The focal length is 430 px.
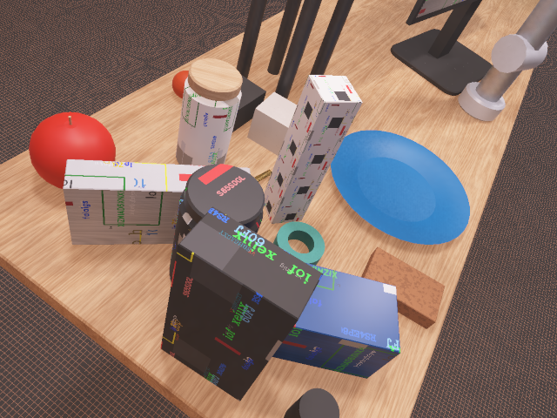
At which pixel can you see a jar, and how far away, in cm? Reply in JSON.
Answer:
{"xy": [208, 112], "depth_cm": 46.3}

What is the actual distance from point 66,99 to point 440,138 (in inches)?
53.50

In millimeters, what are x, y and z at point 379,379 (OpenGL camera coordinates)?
(102, -173, -440)

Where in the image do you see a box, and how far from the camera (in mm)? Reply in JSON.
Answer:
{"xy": [232, 301], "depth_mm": 282}

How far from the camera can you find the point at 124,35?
1.898m

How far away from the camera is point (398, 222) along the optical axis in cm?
57.8

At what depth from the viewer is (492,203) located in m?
1.862

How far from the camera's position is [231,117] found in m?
0.484

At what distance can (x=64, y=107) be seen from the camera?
1540mm

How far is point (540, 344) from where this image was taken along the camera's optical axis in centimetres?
145.6

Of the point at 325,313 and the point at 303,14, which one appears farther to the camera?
the point at 303,14

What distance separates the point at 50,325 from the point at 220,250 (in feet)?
3.270

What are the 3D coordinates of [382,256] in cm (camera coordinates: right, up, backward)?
(12.4, -5.7, -51.6)

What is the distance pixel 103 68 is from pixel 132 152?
1385 mm

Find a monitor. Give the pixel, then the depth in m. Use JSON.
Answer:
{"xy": [440, 55], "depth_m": 0.909}

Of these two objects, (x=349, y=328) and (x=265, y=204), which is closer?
(x=349, y=328)

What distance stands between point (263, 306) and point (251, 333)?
0.039 metres

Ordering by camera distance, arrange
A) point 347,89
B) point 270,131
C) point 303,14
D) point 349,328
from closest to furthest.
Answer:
1. point 349,328
2. point 347,89
3. point 303,14
4. point 270,131

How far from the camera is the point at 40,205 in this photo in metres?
0.458

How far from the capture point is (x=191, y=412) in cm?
38.4
